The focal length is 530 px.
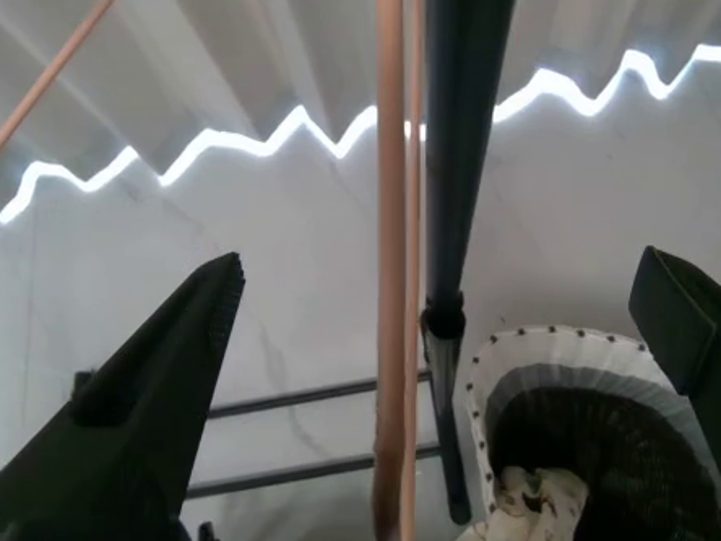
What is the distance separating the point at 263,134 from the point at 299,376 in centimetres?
56.0

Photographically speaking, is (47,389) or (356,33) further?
(47,389)

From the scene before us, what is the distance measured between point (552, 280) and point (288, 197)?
61.2 cm

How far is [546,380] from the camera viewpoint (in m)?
0.82

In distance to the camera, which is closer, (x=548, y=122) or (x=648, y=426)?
(x=648, y=426)

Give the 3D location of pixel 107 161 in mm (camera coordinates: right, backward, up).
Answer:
(-591, -1278, 256)

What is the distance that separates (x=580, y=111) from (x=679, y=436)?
74.4cm

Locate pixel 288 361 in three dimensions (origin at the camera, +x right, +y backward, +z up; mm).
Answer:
(-146, -1095, -189)

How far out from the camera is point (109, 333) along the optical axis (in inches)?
45.68

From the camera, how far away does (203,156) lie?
1265mm

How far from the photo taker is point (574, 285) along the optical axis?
1.06 m

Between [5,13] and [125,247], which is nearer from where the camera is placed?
[5,13]

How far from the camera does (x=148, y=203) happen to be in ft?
4.08

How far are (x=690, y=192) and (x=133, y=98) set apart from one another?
1179mm

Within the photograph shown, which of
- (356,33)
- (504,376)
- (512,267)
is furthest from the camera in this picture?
(512,267)

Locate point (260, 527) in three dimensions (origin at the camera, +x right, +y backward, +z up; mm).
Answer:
(-187, -998, -488)

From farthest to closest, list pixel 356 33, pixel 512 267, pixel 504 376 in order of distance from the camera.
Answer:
1. pixel 512 267
2. pixel 356 33
3. pixel 504 376

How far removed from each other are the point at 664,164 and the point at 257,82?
0.90m

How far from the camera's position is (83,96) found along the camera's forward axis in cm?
100.4

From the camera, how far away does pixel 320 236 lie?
1171mm

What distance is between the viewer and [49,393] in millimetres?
1135

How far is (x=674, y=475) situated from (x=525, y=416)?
0.838 ft

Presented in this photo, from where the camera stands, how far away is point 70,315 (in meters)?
1.18
